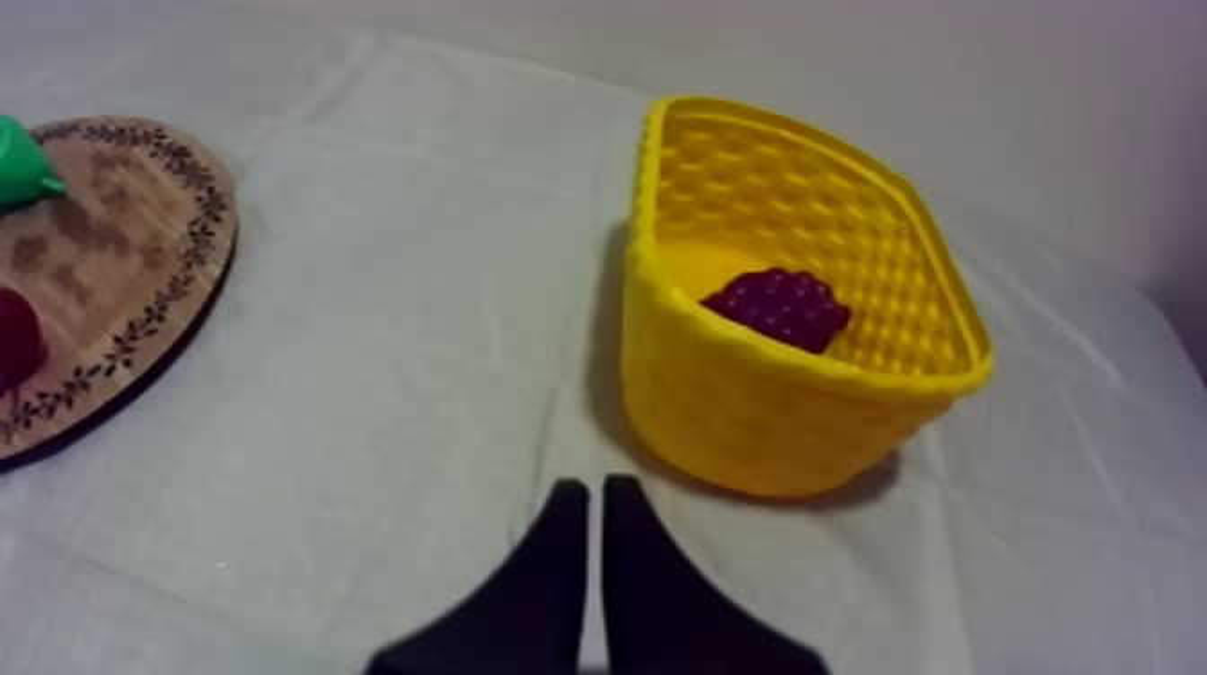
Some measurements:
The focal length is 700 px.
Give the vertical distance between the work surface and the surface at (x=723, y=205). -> 1.3in
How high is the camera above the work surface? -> 10.5in
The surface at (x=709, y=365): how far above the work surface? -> 3.4in
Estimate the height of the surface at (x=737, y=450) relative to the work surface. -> 1.6in
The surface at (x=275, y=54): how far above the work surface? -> 0.0in
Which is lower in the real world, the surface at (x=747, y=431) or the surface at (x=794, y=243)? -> the surface at (x=794, y=243)
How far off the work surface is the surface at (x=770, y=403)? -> 3.2in
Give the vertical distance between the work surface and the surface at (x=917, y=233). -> 3.4in
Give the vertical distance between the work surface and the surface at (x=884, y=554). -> 0.0in
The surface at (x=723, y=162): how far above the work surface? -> 2.5in
